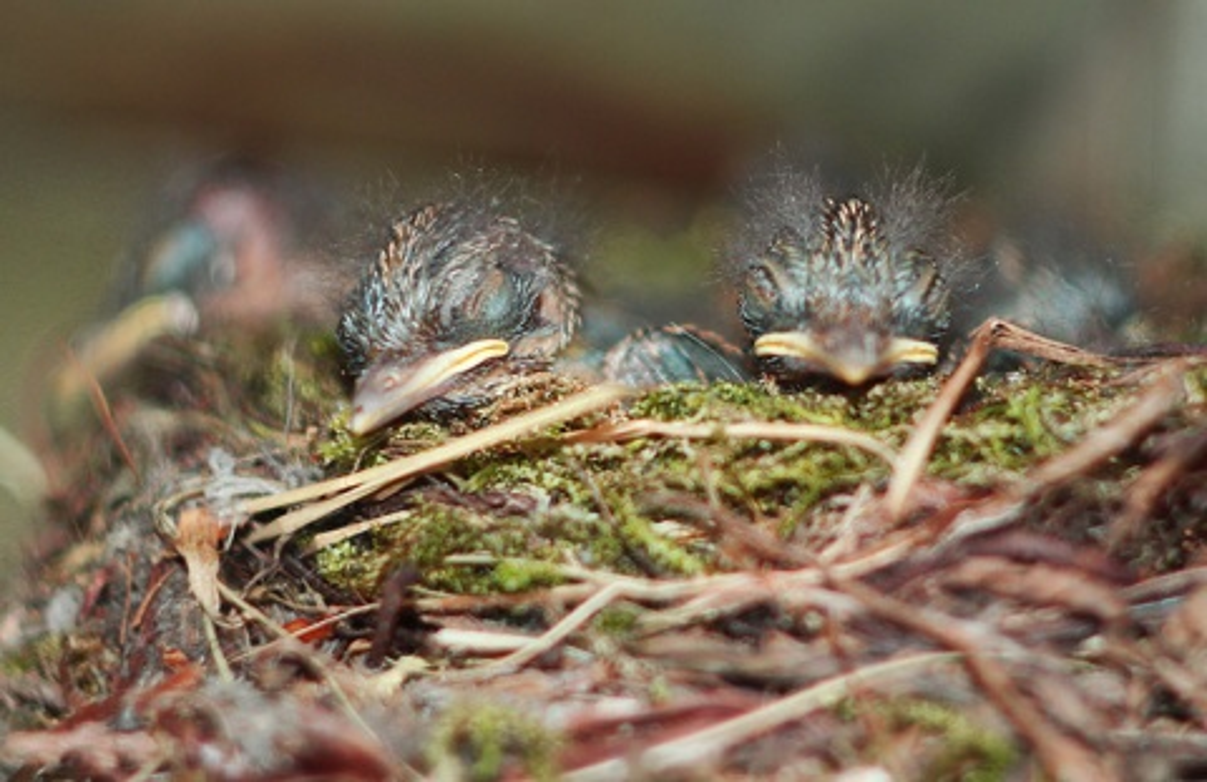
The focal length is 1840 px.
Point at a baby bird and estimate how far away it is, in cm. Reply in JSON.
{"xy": [453, 313], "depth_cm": 14.4}
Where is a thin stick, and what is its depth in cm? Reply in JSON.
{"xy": [421, 461], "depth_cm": 12.8}
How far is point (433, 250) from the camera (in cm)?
14.6
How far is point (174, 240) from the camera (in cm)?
17.3
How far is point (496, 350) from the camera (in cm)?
14.5
